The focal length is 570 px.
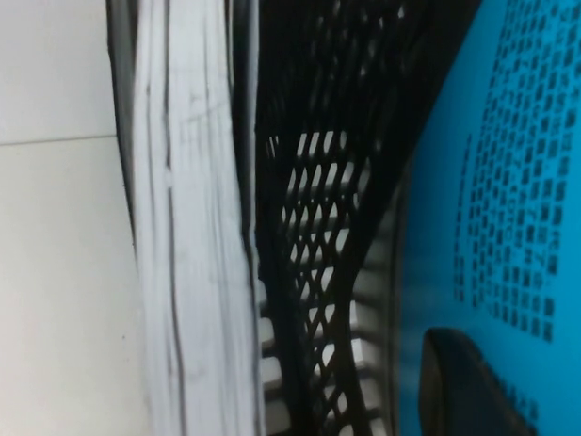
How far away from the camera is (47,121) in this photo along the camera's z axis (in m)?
0.384

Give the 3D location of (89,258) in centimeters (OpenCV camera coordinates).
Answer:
(-12.9, 2.6, 36.7)

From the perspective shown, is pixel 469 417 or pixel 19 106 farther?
pixel 19 106

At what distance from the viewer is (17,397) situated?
32.7cm

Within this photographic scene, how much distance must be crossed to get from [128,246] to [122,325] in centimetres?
5.2

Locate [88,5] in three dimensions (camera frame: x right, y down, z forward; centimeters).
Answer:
(-15.0, -15.8, 42.8)

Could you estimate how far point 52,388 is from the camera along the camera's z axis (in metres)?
0.334

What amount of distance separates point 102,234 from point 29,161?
0.222 feet

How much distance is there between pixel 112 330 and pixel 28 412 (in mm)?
64

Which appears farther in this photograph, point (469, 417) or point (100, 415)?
point (100, 415)

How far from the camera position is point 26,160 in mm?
377

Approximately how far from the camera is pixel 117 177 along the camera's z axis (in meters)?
0.392

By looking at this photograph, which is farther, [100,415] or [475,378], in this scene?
[100,415]

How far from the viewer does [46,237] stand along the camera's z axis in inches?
14.33

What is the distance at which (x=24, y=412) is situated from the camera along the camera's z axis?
32.5 centimetres

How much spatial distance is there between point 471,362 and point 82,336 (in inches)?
11.98

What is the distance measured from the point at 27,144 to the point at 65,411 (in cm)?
17.4

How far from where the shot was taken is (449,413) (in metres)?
0.079

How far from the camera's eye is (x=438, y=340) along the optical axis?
0.103 m

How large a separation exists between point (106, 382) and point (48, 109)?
186 mm

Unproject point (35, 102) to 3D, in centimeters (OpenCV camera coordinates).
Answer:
(-17.2, -7.8, 38.7)
